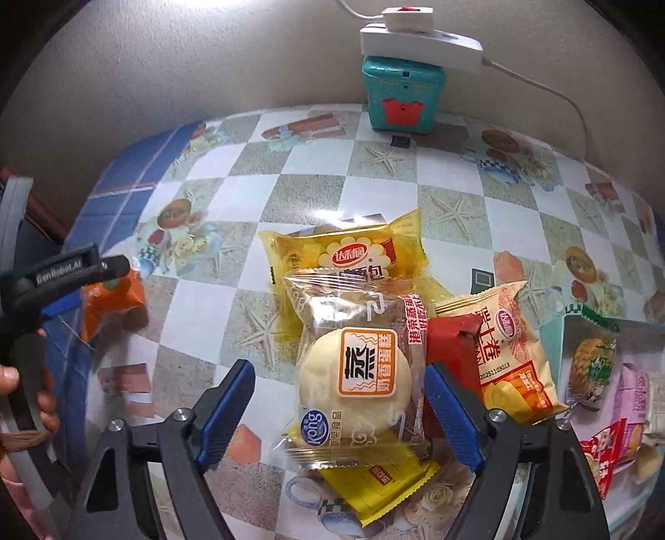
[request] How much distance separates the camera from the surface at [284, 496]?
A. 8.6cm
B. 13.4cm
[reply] B
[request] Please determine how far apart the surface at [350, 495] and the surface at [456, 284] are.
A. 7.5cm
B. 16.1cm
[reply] B
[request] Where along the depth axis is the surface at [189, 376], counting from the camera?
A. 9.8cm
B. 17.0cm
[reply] B
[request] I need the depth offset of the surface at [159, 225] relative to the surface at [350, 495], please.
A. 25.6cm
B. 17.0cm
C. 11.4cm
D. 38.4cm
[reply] C
